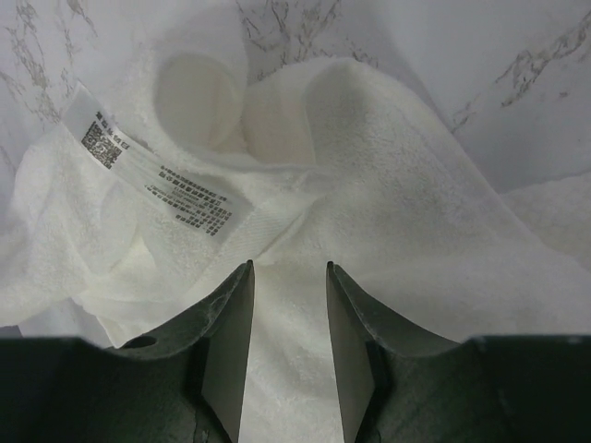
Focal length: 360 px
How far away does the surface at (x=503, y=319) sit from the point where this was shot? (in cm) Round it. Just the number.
13
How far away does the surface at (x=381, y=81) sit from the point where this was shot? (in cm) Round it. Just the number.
15
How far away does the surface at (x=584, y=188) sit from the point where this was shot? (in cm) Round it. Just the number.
12
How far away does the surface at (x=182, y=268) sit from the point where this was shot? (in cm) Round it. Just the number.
17
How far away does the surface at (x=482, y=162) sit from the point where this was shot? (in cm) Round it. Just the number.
14
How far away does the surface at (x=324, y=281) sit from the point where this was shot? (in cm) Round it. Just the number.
19
